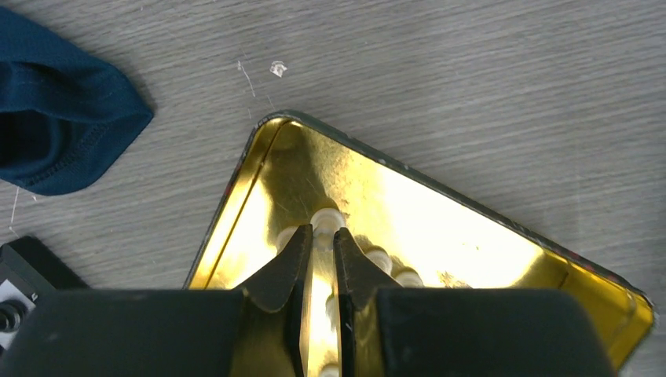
The z-distance from the camera to pixel (545, 123) is 17 centimetres.
The distance between the lens and pixel (236, 252) is 18 centimetres.
Measured in 3D, the distance from pixel (83, 144) to pixel (103, 64) is 5 centimetres.
In this image, the depth of pixel (103, 64) is roughly 16 centimetres.
The estimated depth of pixel (481, 247) from the camera is 18 centimetres.
